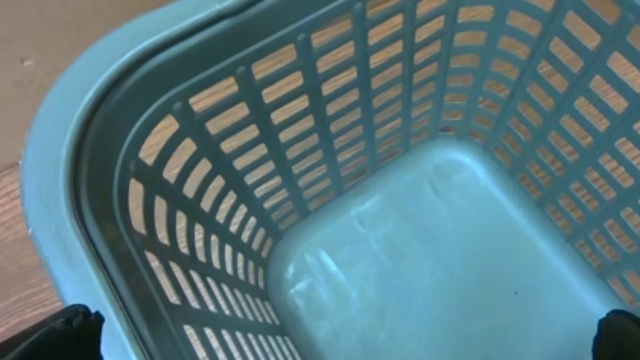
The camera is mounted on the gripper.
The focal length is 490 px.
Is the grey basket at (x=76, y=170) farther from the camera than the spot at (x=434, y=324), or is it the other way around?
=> the spot at (x=434, y=324)
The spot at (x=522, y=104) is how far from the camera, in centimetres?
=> approx. 36.6 centimetres
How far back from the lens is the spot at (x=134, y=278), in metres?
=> approx. 0.208 metres
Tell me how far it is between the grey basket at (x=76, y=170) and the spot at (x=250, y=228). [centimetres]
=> approx. 20.7 centimetres
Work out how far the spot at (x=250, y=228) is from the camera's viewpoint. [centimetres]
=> approx. 39.7 centimetres
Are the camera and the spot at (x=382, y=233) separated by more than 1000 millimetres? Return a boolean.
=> false
